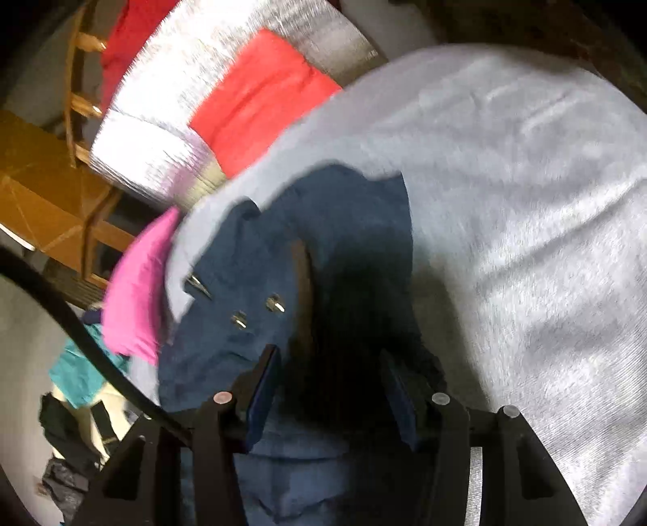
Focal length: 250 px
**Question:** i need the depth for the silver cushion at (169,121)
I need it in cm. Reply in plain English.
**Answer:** Depth: 58.4 centimetres.

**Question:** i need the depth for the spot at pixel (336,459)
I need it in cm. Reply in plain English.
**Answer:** Depth: 11.7 centimetres.

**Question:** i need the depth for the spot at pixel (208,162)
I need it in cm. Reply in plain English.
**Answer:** Depth: 77.1 centimetres.

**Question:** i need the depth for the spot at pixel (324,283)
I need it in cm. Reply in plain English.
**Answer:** Depth: 15.7 centimetres.

